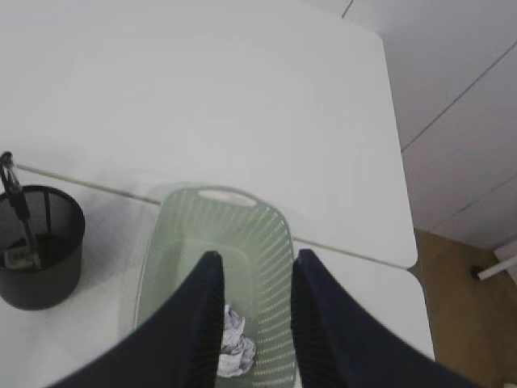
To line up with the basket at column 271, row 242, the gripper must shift right.
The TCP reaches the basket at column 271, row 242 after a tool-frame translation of 2.3 cm to the right, 19.5 cm down and 30.2 cm forward.
